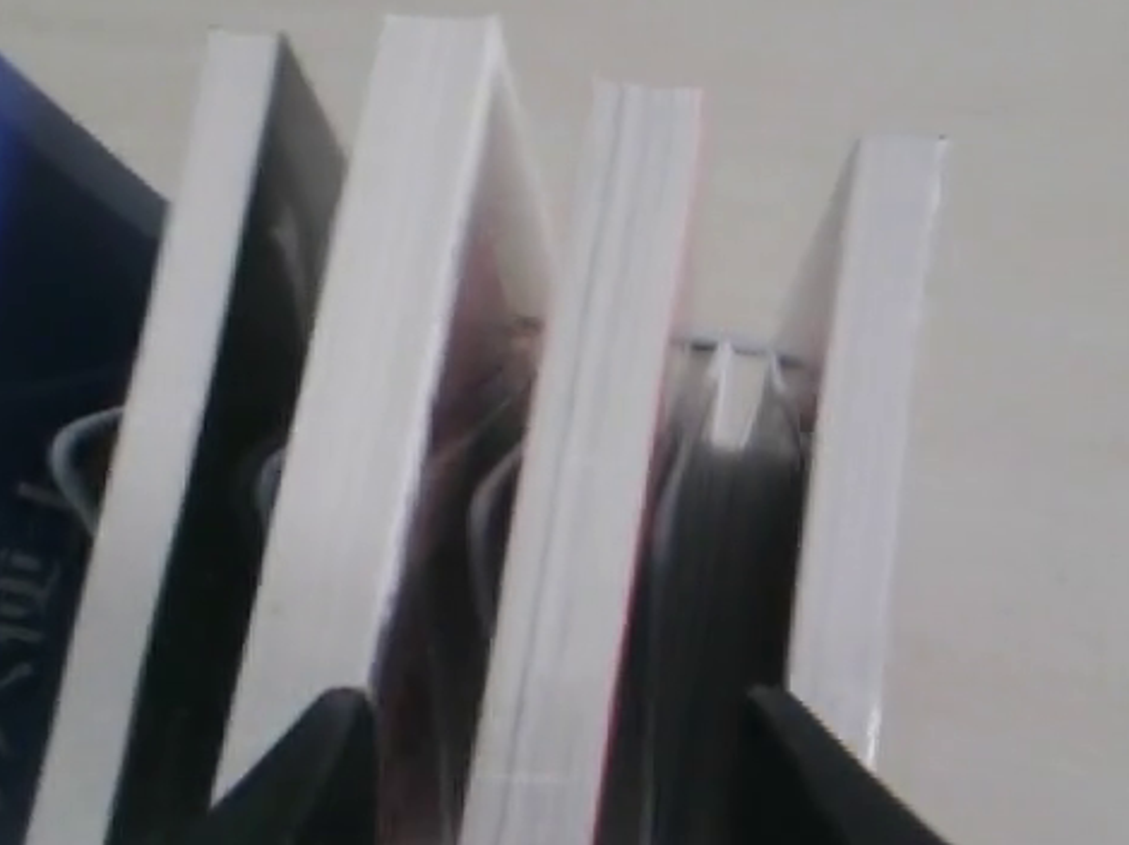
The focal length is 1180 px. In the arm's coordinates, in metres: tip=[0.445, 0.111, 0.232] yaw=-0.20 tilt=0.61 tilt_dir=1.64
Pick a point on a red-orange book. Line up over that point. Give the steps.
Red-orange book: pixel (606, 534)
Spot straight below the gripper: (600, 767)
Error right in the image ~ 0.001 m
Error up in the image ~ 0.030 m
Image right, in the arm's axes = (cos(yaw), sin(yaw)) = (cos(-0.20), sin(-0.20)) = (0.980, -0.199)
Image up, in the arm's axes = (-sin(yaw), cos(yaw)) = (0.199, 0.980)
Move = error right * image right + error up * image up = 0.001 * (0.980, -0.199) + 0.030 * (0.199, 0.980) = (0.007, 0.029) m
Target = tip + move = (0.445, 0.111) + (0.007, 0.029) = (0.452, 0.140) m
Length of the move = sqrt(0.007**2 + 0.029**2) = 0.030 m
Lined up already (within 0.02 m)? 0.030 >= 0.02, so no
